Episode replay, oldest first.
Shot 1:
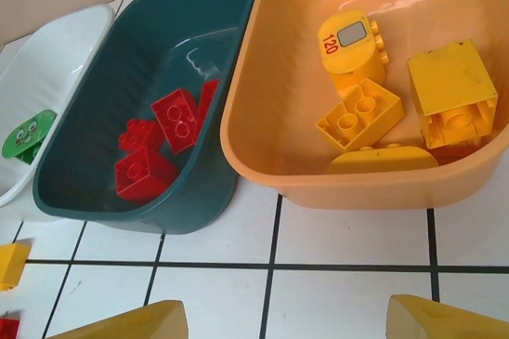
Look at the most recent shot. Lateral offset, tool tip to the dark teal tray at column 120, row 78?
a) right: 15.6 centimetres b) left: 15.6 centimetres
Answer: b
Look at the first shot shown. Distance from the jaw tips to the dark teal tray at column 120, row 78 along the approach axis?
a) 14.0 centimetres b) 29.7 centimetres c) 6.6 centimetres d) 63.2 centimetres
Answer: b
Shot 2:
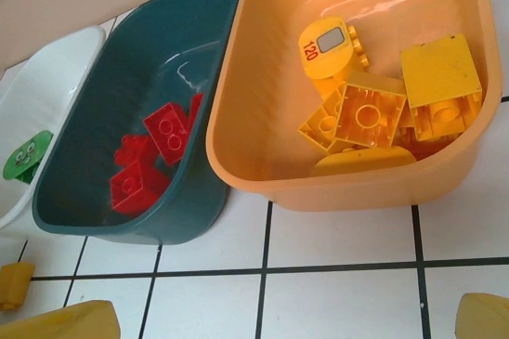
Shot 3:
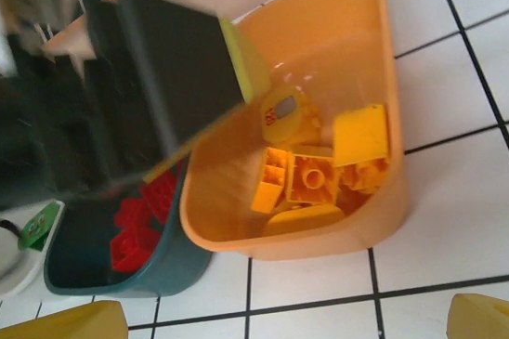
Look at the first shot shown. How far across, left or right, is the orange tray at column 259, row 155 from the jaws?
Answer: Left: 1.4 centimetres.
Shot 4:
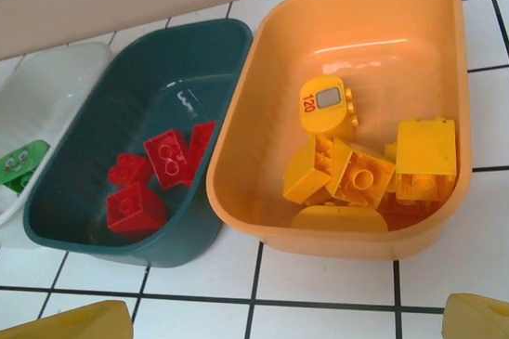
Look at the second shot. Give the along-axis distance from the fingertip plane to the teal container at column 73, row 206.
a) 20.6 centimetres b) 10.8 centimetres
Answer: a
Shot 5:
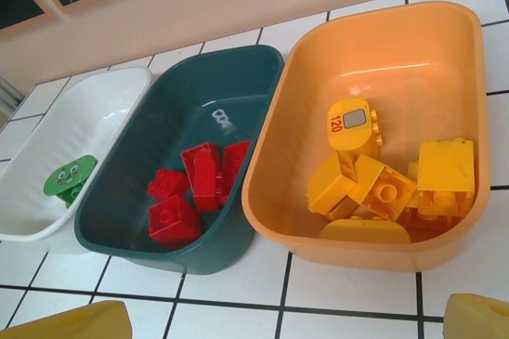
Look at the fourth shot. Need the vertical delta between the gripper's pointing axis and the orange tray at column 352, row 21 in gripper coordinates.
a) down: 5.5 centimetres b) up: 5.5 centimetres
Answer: b
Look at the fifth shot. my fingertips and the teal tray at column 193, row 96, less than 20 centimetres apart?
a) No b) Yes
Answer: a
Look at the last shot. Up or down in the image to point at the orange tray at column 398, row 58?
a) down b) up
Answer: b
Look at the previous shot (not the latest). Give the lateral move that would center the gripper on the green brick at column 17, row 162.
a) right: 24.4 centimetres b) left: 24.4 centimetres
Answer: b
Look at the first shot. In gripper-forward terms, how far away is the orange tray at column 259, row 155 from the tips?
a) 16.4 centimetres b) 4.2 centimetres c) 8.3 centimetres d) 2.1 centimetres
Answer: a
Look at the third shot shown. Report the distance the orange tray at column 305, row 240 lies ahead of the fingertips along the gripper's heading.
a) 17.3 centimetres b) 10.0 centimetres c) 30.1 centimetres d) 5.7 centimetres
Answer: b
